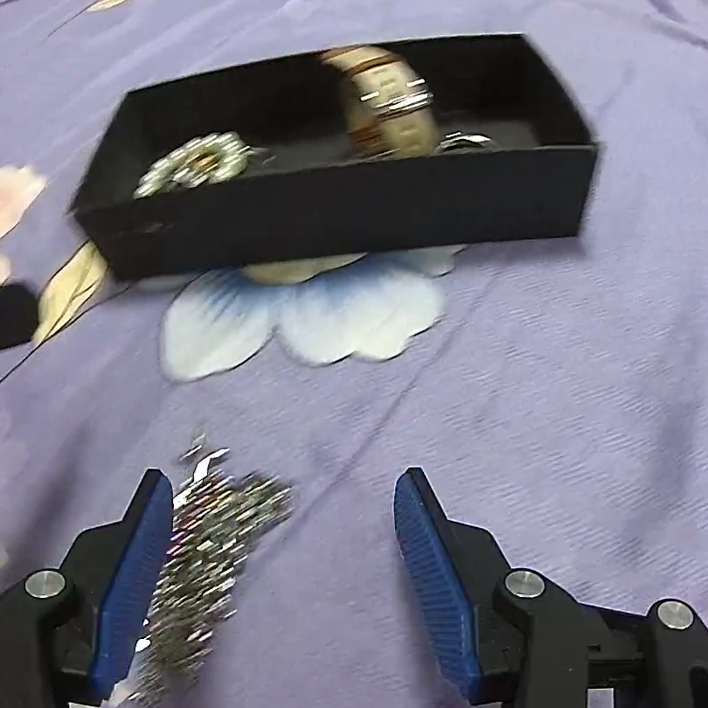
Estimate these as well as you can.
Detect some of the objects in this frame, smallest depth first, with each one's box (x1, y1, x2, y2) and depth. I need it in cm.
- black open box: [71, 35, 599, 281], 17.8 cm
- silver ring: [434, 133, 496, 154], 22.3 cm
- silver ring: [135, 132, 255, 198], 24.2 cm

